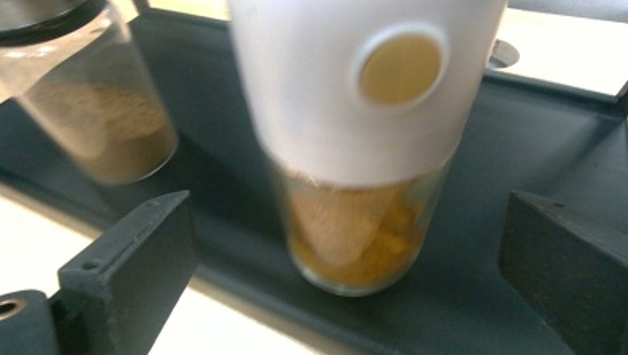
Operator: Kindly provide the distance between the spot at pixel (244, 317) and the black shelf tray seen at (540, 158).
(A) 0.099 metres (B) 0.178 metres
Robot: (B) 0.178 metres
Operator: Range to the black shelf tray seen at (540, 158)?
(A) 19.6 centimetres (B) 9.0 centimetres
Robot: (A) 19.6 centimetres
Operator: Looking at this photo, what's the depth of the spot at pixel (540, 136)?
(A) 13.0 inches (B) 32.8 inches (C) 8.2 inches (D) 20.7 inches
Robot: (C) 8.2 inches
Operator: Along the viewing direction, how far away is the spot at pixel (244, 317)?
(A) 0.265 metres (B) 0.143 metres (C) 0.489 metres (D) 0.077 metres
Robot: (B) 0.143 metres
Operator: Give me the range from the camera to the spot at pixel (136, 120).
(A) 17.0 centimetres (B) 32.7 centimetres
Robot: (A) 17.0 centimetres
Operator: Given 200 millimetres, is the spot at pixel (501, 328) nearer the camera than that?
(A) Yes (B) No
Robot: (A) Yes
